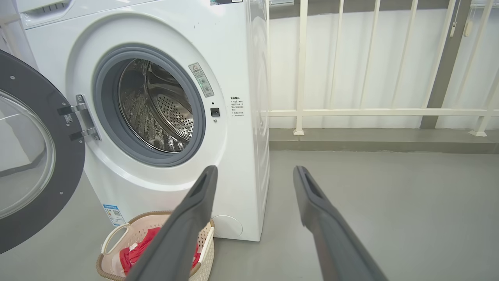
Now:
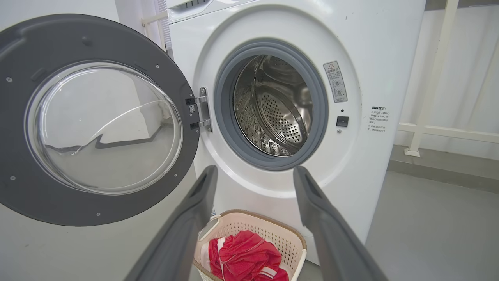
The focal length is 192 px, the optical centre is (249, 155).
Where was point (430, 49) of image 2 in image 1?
[296, 49]
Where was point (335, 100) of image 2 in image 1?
[205, 95]
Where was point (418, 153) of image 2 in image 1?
[302, 132]
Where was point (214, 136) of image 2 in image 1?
[104, 143]
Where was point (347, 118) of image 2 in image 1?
[217, 108]
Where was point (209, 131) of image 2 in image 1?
[98, 139]
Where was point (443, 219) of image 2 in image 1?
[322, 177]
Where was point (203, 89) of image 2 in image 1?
[80, 96]
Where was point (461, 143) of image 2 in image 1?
[330, 120]
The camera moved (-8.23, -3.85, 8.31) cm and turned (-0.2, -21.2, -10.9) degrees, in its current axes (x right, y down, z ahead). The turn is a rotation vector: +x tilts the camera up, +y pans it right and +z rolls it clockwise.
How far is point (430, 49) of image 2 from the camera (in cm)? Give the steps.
Same point in image 1: (296, 49)
Lens distortion: too large to triangulate
Depth by eye ≈ 96.3 cm
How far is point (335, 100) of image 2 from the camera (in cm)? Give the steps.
Same point in image 1: (205, 95)
Lens distortion: small
Without the rotation = (205, 95) rotated by (0.2, 21.2, 10.9) degrees = (289, 94)
Parallax in x = 289 − 335 = -46 px
Pixels from centre = 289 − 249 = 40 px
Depth = (focal length × move right − pixels from centre × move ahead) / parallax = (192 × (-8.23) − 40 × 8.31) / (-46) = (-1580.16 − 332.4) / (-46) = -1912.56 / (-46) = 41.6 cm
